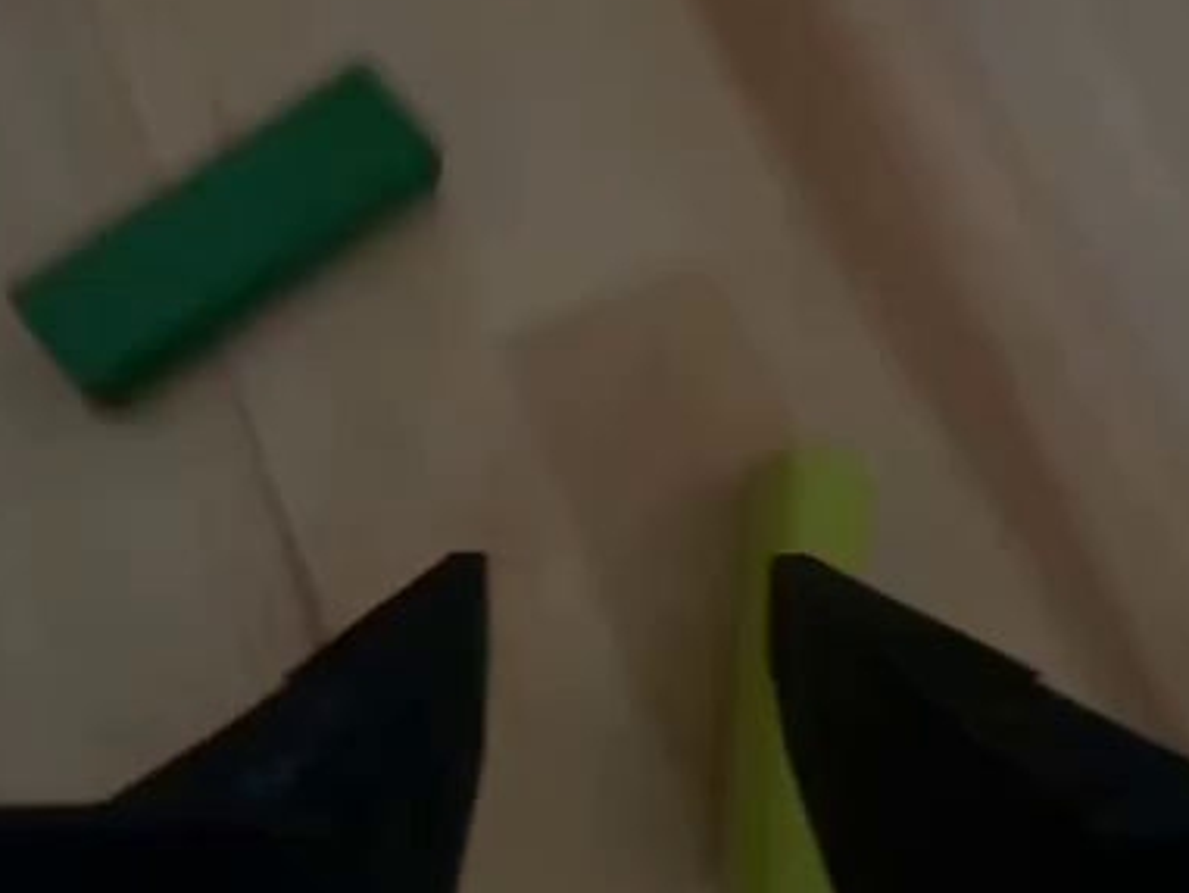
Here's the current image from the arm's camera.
Asked to hand over the left-hand one of the two as seen in the picture, which would you give, the green block at (173, 273) or the yellow-green block at (812, 488)?
Answer:
the green block
Suppose the yellow-green block at (812, 488) is pushed on its right side, camera view. Does it slide toward the green block at (173, 273)?
Answer:
yes
If you cropped rows off the bottom of the photo one at a time, which of the green block at (173, 273) or the yellow-green block at (812, 488) would disappear first?
Answer:
the yellow-green block
